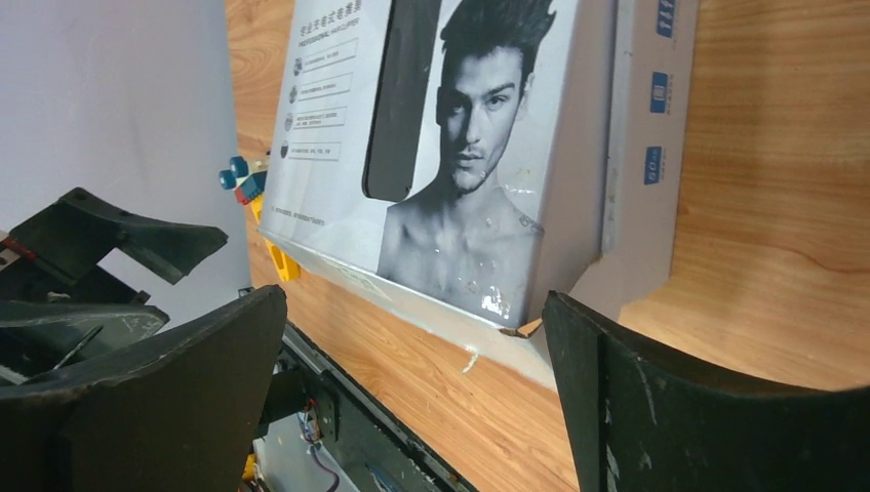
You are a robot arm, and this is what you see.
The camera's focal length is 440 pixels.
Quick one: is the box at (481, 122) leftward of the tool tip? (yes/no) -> No.
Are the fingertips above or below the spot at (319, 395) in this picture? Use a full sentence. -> In the picture, the fingertips are above the spot at (319, 395).
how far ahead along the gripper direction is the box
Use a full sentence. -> For the fingertips to be even with the box, the arm must advance 6.6 cm.
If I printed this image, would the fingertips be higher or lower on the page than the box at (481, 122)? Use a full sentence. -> In the image, the fingertips appear lower than the box at (481, 122).
